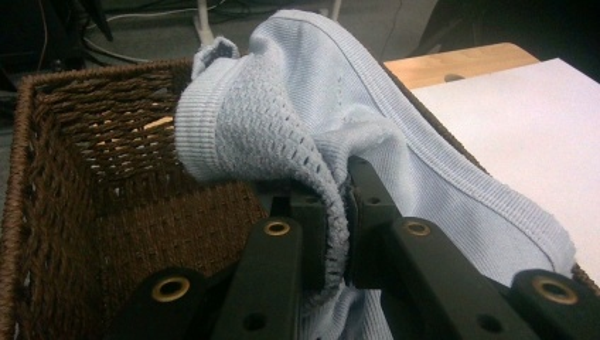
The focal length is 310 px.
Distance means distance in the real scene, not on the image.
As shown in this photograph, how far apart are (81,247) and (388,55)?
1.777 meters

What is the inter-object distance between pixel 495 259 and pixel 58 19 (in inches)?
57.64

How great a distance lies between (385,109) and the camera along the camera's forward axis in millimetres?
149

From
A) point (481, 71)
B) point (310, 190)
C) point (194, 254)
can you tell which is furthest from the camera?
point (481, 71)

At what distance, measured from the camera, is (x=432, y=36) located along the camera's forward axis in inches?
59.41

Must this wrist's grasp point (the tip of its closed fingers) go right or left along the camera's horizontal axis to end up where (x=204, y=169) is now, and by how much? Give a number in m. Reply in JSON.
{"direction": "left", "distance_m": 0.040}

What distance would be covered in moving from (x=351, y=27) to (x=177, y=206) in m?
1.865

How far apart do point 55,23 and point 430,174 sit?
1.416 meters

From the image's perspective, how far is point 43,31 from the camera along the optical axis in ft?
3.511

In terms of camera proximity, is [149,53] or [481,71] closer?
[481,71]

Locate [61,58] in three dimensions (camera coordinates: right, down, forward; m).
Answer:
(-0.935, -0.439, 1.198)

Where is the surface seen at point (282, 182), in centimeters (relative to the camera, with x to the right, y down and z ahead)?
(-0.5, 0.3, 9.2)

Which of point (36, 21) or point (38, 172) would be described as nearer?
point (38, 172)

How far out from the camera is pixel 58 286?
16.2 cm

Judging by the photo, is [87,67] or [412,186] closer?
[412,186]

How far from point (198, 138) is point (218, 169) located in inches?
0.43

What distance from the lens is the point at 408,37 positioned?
1.888 meters

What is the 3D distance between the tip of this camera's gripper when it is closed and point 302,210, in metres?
0.033

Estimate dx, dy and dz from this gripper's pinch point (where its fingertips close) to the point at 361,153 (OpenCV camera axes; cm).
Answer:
(1.4, -1.3, 1.0)

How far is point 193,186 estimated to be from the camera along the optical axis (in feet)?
0.968

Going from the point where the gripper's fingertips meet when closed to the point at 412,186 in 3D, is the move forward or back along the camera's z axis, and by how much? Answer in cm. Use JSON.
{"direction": "forward", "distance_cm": 3.7}

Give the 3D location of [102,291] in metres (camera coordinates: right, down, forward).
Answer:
(-0.147, 0.090, 0.227)

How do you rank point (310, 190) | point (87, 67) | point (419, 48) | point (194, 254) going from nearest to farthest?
point (310, 190) → point (194, 254) → point (87, 67) → point (419, 48)

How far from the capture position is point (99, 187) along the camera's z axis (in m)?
0.274

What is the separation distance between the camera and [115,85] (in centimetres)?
21.8

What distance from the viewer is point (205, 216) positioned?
0.278 meters

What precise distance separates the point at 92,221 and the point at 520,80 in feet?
2.121
